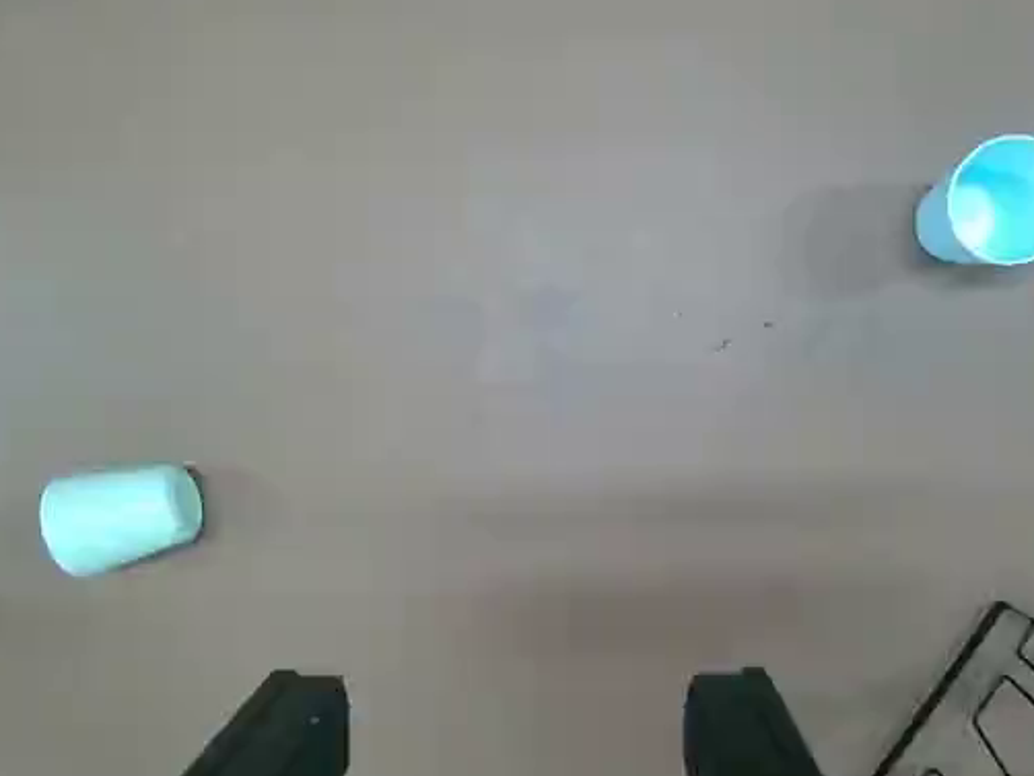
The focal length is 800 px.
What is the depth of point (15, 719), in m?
0.632
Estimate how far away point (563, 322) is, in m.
0.579
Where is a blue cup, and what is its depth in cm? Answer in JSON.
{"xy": [1004, 210], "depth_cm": 54.0}
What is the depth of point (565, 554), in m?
0.593
